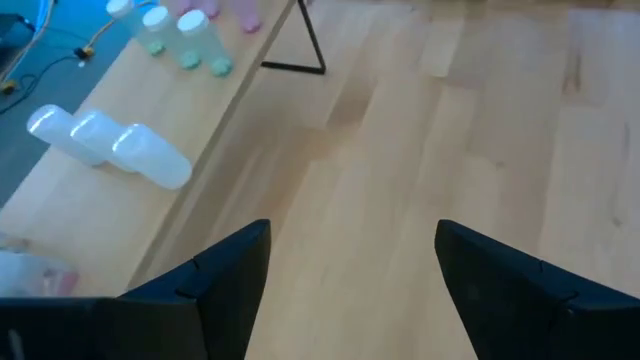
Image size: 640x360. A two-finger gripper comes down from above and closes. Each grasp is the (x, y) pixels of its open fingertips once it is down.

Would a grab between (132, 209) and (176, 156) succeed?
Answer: No

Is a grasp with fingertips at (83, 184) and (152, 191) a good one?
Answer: No

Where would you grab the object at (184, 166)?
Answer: [[134, 185], [178, 135]]

